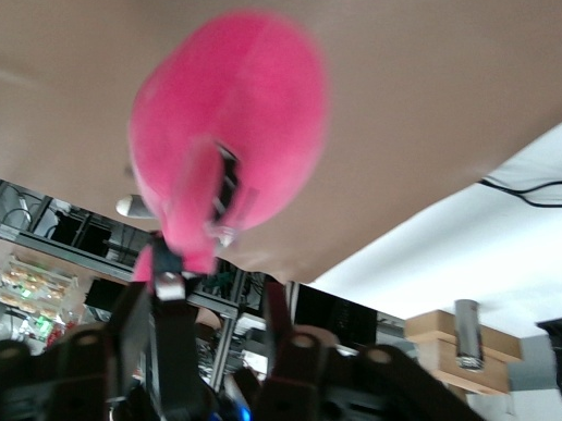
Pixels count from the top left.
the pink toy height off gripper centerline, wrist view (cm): up 8.8
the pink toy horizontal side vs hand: right
